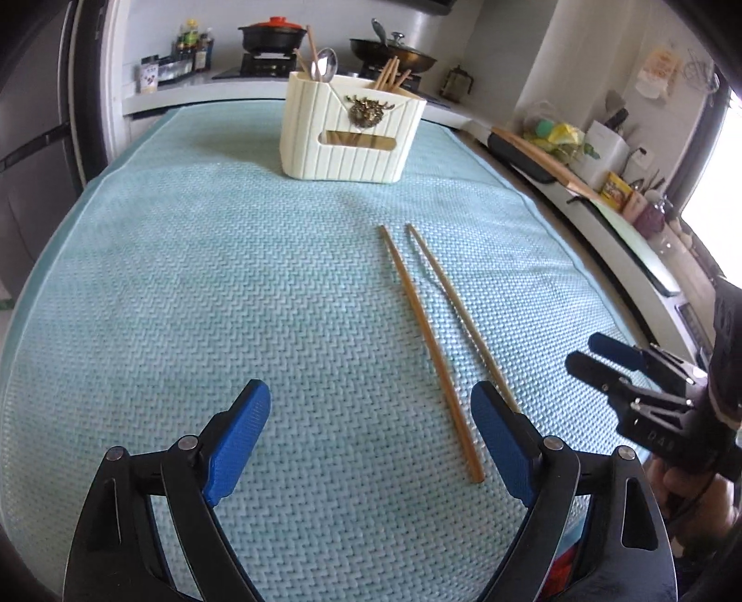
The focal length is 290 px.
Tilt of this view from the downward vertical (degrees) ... 43
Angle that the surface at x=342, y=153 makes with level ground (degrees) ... 89
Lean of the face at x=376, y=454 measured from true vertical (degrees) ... 90
